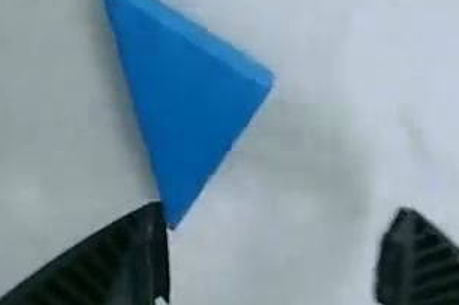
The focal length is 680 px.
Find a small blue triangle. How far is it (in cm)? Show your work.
Pixel: (199, 90)
Opposite edges: (133, 101), (260, 65)
Apparent size = √((260 − 133)² + (101 − 65)²) = 132 px
Real size ≈ 2.6 cm
Distance = focal length × real size ÷ apparent size = 680 × 2.6 ÷ 132 = 13.4 cm
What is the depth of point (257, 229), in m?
0.14
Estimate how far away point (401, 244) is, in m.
0.11
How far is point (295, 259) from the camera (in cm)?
14.7
